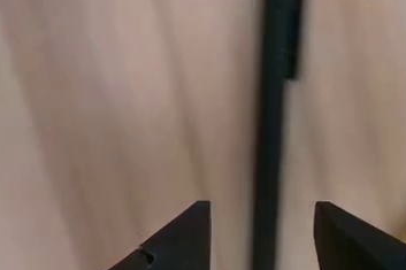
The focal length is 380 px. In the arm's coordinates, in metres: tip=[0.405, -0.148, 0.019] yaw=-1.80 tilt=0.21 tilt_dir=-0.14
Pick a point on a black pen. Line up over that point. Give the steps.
Black pen: pixel (275, 115)
Spot straight below the gripper: (263, 200)
Gap right in the image ≈ 0.004 m
Gap up in the image ≈ 0.029 m
Image right, in the arm's axes = (cos(yaw), sin(yaw)) = (cos(-1.80), sin(-1.80)) = (-0.227, -0.974)
Image up, in the arm's axes = (-sin(yaw), cos(yaw)) = (0.974, -0.227)
Move = gap right × image right + gap up × image up = 0.004 × (-0.227, -0.974) + 0.029 × (0.974, -0.227) = (0.027, -0.010) m
New position = tip + move = (0.405, -0.148) + (0.027, -0.010) = (0.432, -0.158) m
Distance to move = √(0.027² + (-0.010)²) = 0.029 m
Lined up before the move (within 0.02 m)? 0.029 ≥ 0.02, so no
